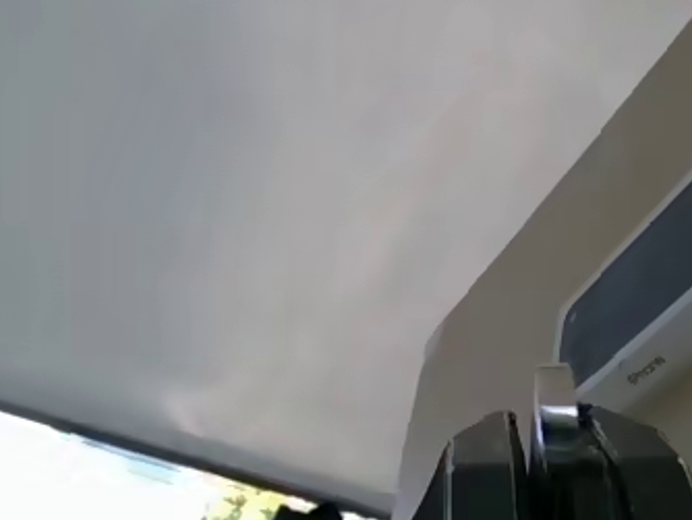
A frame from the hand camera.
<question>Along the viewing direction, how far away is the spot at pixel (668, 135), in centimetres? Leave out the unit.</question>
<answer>54.0</answer>
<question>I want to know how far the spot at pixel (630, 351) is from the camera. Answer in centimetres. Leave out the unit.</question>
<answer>40.4</answer>
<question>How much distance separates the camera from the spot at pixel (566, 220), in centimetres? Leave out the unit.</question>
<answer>67.1</answer>
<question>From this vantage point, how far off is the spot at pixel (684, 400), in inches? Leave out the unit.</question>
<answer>15.8</answer>
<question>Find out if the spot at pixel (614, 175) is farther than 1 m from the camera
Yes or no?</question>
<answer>No.</answer>
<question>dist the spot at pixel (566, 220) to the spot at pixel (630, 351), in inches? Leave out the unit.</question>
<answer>11.1</answer>
